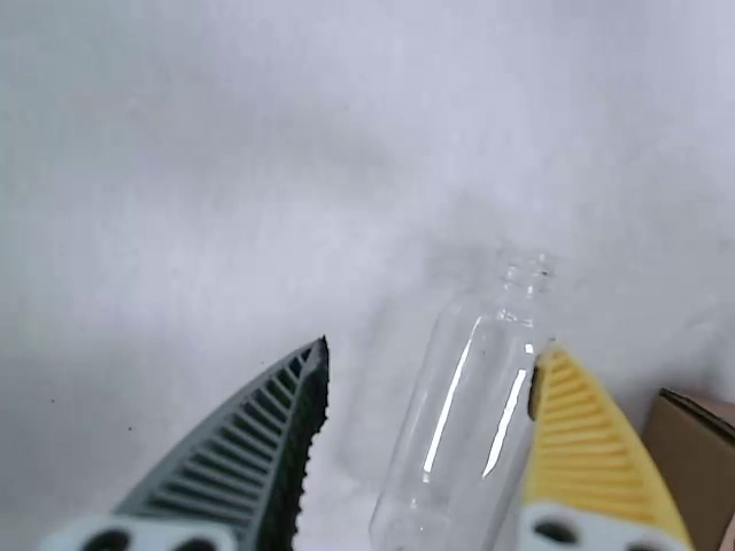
How much further from the camera does the spot at pixel column 191, row 313 appear to be than the spot at pixel column 240, row 428 (centimeters)? Round it. roughly 7 centimeters
So how far is the spot at pixel column 504, row 292 from the spot at pixel column 32, row 372 (centimeters)? Round it. roughly 16 centimeters
depth of the spot at pixel column 295, row 145
(in centimeters) Round it. roughly 16 centimeters
Give me the depth of the spot at pixel column 32, row 372. (in centimeters) Round it. roughly 17 centimeters
need distance the spot at pixel column 191, row 313 to the spot at pixel column 95, row 309
(in centimeters) Round it. roughly 3 centimeters
what depth is the spot at pixel column 95, row 309 at
(in centimeters) Round it. roughly 17 centimeters
From this vantage point, how far off is the spot at pixel column 504, row 292 (centimeters)? Round it. roughly 18 centimeters
the spot at pixel column 20, row 488 further than 40 centimeters from cam no
